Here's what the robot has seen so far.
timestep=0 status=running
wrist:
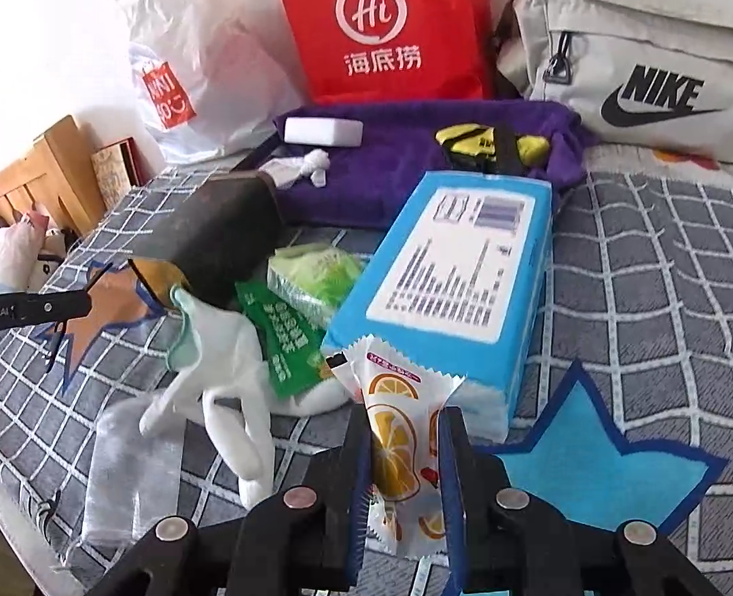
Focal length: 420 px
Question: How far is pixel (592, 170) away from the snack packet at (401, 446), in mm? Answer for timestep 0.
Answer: 361 millimetres

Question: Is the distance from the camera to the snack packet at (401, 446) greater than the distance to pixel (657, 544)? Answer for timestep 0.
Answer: Yes

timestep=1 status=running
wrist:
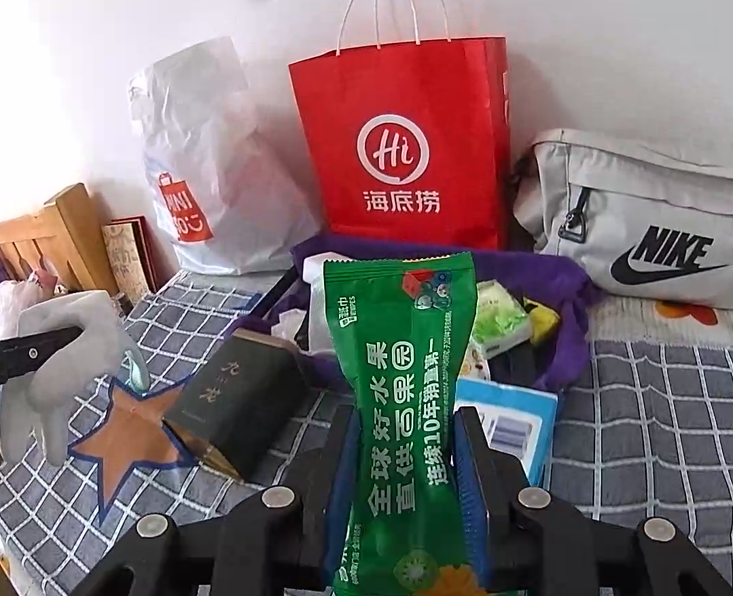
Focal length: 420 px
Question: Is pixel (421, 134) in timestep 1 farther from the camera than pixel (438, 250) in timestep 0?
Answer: Yes

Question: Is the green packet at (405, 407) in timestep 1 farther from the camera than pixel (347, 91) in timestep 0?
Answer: No

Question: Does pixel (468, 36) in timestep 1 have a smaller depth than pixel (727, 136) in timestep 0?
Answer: No

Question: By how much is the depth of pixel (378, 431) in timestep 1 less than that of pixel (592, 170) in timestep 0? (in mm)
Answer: 238 millimetres

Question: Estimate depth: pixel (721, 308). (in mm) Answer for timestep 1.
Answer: 369 millimetres

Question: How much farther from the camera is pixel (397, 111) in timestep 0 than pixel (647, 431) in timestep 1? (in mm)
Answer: 196 millimetres

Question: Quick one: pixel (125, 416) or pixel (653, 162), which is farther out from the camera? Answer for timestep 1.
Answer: Pixel (125, 416)

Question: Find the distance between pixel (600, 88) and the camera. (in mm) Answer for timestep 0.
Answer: 349 millimetres

